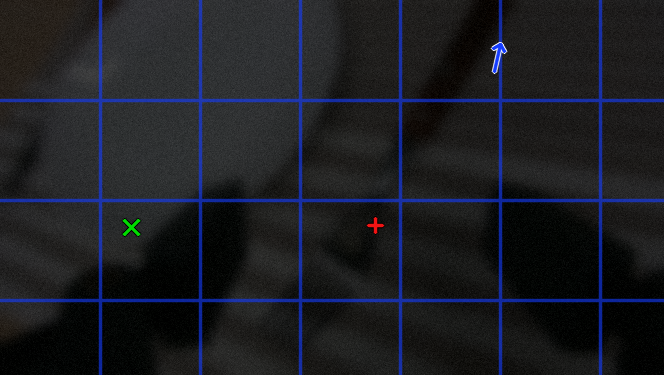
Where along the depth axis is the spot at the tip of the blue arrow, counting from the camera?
6.5 inches.
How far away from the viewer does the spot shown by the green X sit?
6.8 inches.
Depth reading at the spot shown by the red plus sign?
6.0 inches.
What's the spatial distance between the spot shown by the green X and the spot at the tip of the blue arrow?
8.1 inches.
